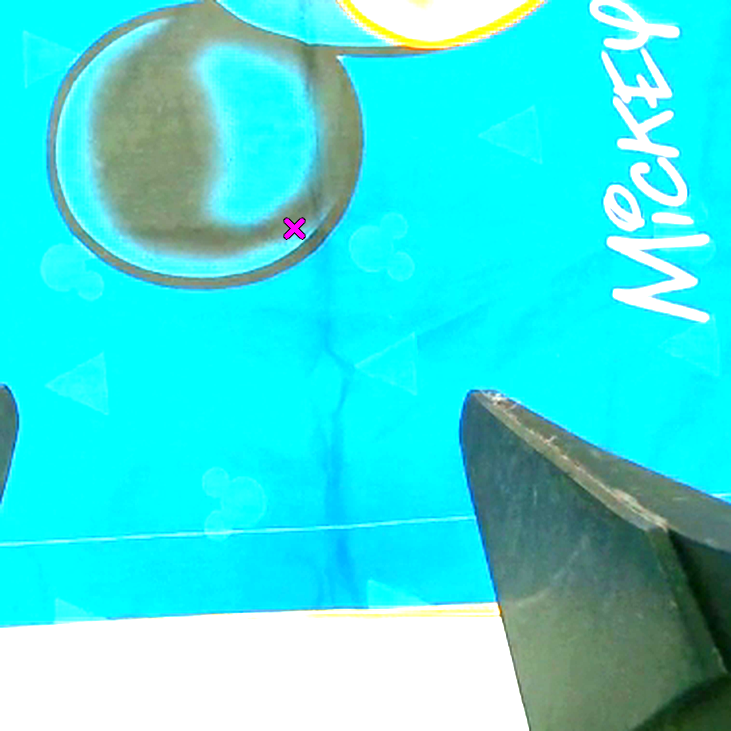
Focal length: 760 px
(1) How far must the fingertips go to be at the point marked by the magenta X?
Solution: 0.242 meters
